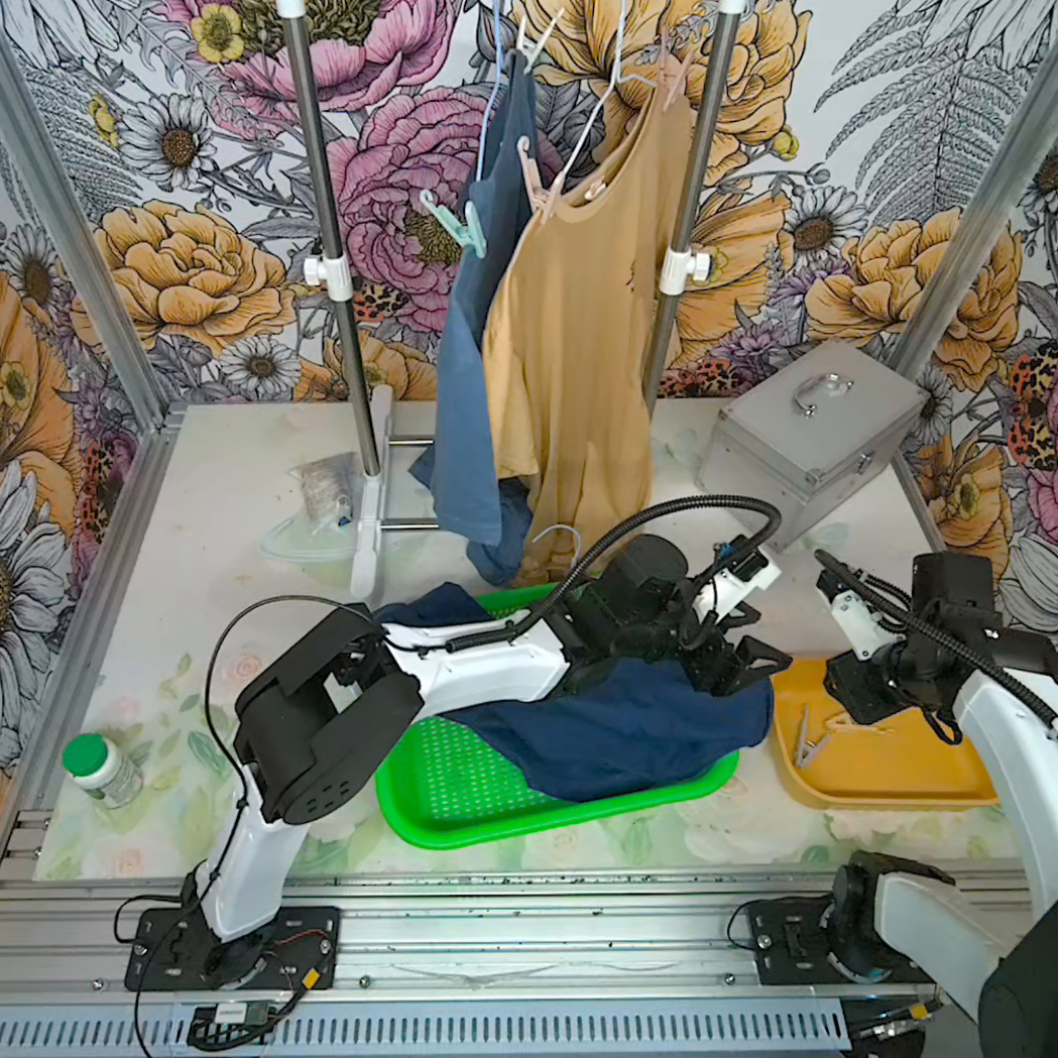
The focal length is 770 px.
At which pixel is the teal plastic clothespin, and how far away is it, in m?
(469, 232), 0.630 m
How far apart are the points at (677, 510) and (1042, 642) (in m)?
0.284
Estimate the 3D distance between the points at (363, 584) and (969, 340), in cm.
89.6
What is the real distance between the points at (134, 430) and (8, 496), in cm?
34.6
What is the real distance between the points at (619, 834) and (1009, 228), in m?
0.893
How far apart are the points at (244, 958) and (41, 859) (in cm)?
31.4
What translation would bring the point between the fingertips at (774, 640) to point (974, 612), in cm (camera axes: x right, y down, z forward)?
11.3, -5.6, -14.8
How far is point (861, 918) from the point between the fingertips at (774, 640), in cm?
25.0
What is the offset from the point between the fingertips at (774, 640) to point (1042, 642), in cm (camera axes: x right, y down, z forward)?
12.1, -4.5, -21.5
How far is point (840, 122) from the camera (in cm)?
92.9
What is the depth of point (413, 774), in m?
0.861
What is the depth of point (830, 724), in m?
0.890
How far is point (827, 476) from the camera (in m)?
0.958
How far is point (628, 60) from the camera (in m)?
0.878
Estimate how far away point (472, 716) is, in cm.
87.8
